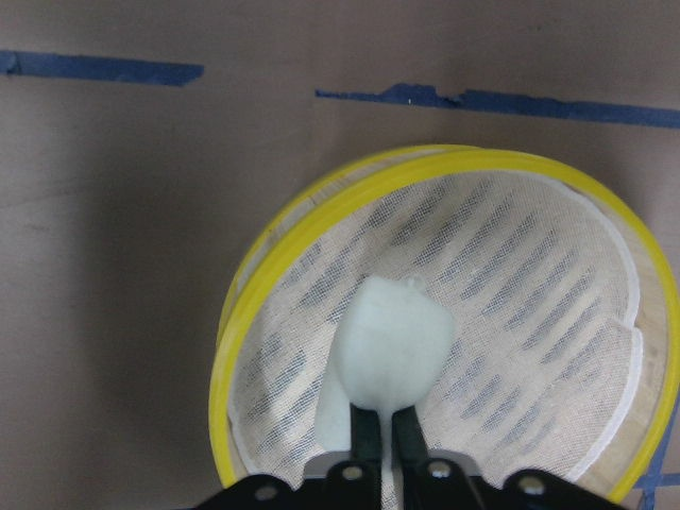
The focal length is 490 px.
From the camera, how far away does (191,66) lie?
22.0cm

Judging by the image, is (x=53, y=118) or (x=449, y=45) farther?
(x=449, y=45)

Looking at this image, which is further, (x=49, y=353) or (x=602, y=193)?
(x=49, y=353)

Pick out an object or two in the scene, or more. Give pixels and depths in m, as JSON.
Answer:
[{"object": "white bun", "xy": [393, 340], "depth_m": 0.150}]

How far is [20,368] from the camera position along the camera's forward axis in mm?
240

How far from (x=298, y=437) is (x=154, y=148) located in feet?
0.487

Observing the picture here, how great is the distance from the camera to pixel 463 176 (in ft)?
0.686

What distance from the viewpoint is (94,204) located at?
0.228m

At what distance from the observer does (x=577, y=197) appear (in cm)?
21.6

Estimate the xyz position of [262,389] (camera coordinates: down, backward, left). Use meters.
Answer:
(0.059, -0.218, 0.035)

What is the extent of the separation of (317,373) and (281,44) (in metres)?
0.152

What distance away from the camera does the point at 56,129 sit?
217mm

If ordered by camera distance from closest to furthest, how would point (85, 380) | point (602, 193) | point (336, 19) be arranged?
point (602, 193)
point (336, 19)
point (85, 380)

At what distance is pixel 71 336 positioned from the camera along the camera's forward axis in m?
0.241

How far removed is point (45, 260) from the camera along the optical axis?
0.755 feet

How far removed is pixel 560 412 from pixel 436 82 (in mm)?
179

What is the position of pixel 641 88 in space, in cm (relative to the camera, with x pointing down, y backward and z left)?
(-8.9, -26.1, -15.8)

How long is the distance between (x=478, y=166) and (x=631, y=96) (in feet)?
0.450
